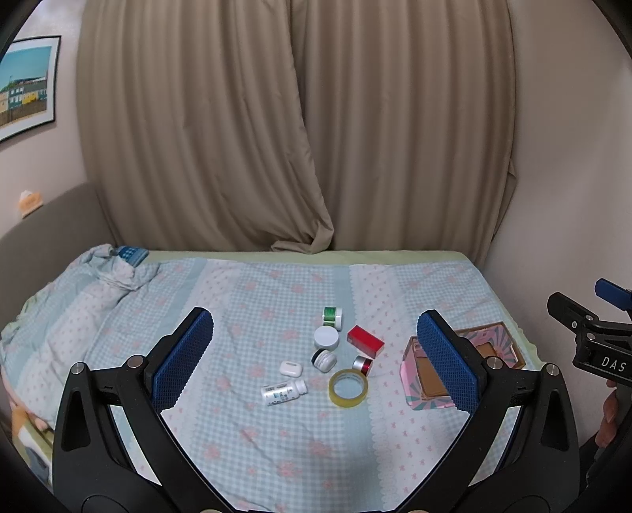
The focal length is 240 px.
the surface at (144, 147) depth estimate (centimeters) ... 85.6
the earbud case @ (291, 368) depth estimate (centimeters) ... 62.0
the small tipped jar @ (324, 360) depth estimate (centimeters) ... 60.7
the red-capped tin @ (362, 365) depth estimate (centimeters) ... 59.2
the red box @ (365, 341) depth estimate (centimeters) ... 66.1
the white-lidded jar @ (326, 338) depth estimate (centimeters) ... 67.7
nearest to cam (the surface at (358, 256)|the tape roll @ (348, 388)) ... tape roll @ (348, 388)
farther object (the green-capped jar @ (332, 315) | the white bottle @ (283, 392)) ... green-capped jar
